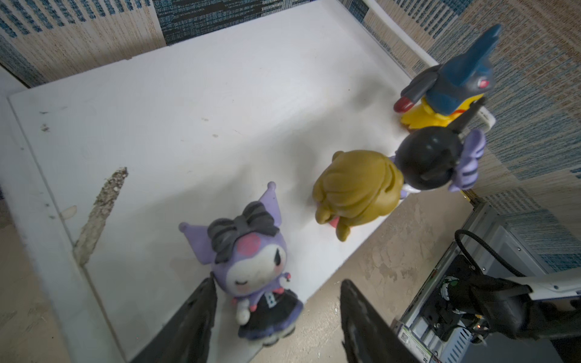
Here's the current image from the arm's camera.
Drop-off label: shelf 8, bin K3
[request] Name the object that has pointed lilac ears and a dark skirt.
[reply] A toy character figurine
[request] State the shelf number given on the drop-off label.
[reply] The label gives shelf 8.
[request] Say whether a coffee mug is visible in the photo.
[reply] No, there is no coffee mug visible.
[request] Which side of the fingers is the lilac eared toy at column 248, row 261 on, and how far over, in metres?
[reply] 0.011 to the left
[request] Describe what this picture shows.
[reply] Several small colourful toy figures are on a white surface, with dark gripper fingers reaching in from the bottom edge.
[request] wrist view, how much up or down to line the jaws with the lilac eared toy at column 248, row 261, in metres?
[reply] 0.024 up
